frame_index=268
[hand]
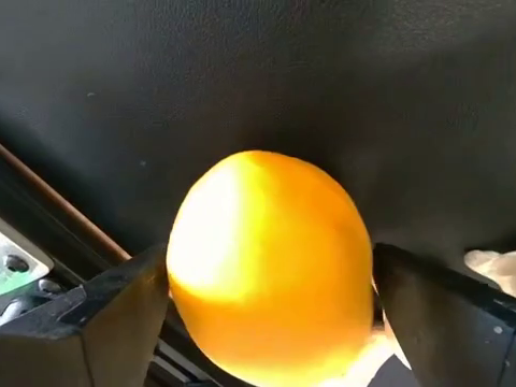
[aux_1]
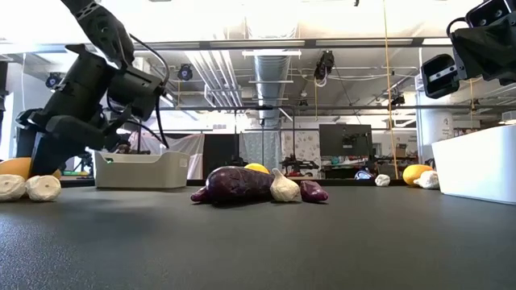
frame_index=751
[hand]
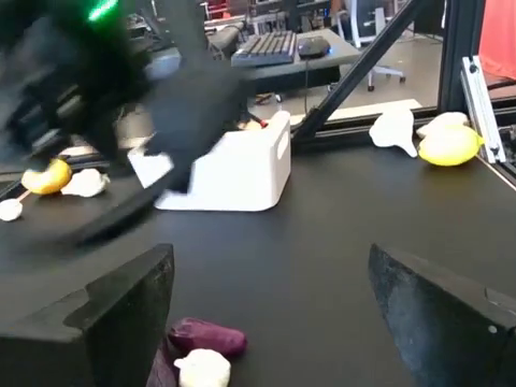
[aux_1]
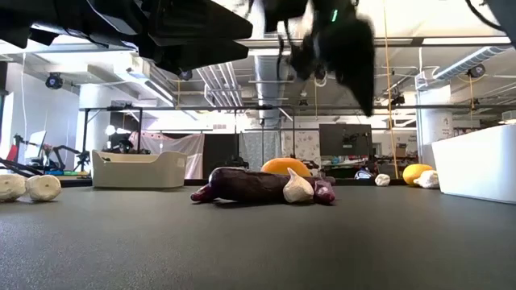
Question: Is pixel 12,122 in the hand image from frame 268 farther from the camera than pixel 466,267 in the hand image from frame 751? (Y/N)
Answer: N

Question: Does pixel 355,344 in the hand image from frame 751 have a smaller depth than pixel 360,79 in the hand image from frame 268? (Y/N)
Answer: N

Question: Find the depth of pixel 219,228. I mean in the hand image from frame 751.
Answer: approximately 16.1 in

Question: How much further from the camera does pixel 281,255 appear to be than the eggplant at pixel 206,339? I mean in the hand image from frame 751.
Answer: approximately 4.0 in

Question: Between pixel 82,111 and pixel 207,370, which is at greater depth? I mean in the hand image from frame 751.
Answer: pixel 207,370

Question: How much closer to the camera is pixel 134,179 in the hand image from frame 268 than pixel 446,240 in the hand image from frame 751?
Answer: 8.0 in

